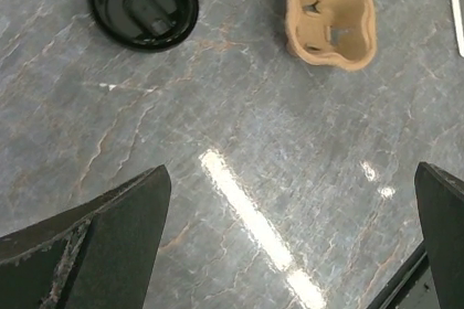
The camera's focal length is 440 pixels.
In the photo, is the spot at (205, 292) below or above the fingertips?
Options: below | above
below
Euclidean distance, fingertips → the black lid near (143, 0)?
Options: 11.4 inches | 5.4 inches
11.4 inches
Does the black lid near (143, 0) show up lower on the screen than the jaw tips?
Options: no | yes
no
